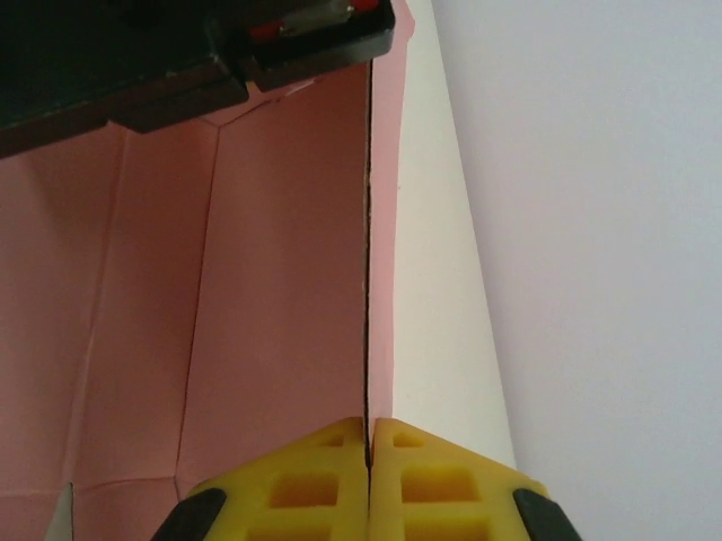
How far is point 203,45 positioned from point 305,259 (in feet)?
0.355

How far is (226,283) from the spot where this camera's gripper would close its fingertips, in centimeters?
11.4

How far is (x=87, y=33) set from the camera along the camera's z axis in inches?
2.38

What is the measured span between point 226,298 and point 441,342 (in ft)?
0.843

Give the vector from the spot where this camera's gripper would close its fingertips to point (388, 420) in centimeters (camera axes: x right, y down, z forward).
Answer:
(0.4, -0.5, -0.6)

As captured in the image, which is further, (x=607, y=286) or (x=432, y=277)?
(x=607, y=286)

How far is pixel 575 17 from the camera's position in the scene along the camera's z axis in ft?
1.396

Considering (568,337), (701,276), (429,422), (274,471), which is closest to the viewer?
(274,471)

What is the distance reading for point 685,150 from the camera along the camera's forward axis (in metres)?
0.410

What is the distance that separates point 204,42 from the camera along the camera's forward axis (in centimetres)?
6.2

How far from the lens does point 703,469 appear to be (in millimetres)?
480

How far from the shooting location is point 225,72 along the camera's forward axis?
67 mm

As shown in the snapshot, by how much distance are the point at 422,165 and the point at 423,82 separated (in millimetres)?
87

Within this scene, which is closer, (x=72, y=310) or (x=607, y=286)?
(x=72, y=310)

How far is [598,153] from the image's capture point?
449 mm

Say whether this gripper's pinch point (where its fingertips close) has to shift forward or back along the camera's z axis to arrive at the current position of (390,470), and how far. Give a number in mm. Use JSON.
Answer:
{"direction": "back", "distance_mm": 25}

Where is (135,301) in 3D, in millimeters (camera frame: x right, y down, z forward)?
(-89, 12, 171)

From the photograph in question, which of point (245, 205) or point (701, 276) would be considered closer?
point (245, 205)

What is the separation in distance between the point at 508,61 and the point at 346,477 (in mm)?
501

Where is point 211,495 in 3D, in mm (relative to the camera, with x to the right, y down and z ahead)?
(-22, 32, 62)

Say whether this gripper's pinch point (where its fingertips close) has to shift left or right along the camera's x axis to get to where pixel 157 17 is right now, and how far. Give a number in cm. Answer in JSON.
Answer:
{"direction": "left", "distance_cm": 3.0}

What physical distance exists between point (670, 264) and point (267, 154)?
1.442 feet

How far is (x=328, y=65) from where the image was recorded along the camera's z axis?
8.0 centimetres

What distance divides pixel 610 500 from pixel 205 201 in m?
0.610

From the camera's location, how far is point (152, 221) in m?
0.176

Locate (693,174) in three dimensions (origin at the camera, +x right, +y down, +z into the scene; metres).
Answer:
(0.312, -0.091, 0.412)

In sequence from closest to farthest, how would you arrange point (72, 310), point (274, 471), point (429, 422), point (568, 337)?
point (274, 471), point (72, 310), point (429, 422), point (568, 337)
